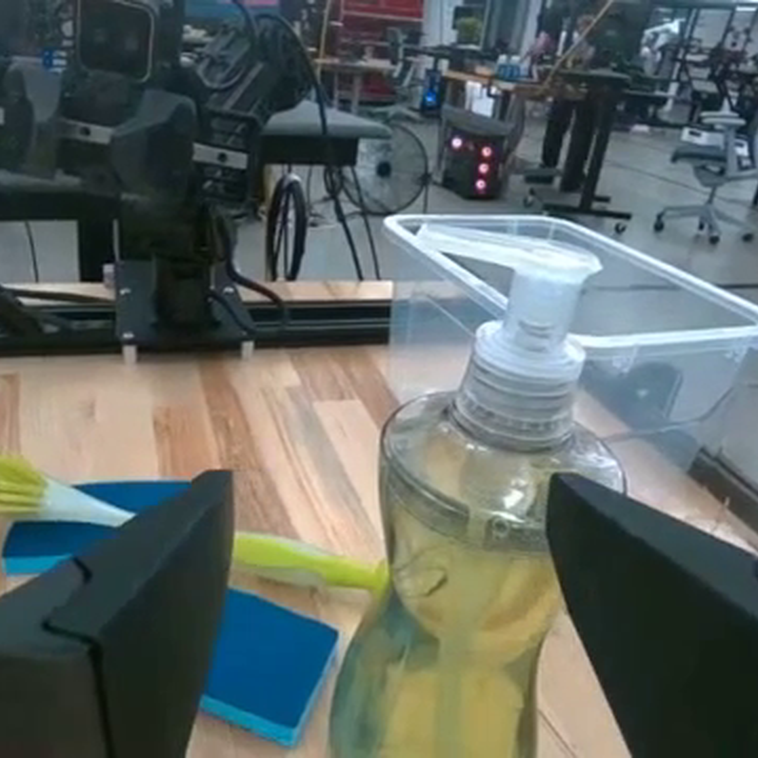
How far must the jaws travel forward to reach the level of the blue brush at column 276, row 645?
17.2 cm
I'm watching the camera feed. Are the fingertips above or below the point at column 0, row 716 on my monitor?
above
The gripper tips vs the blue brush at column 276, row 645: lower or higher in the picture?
higher
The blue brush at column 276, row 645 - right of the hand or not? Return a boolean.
false
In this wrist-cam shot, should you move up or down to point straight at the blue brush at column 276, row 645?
down
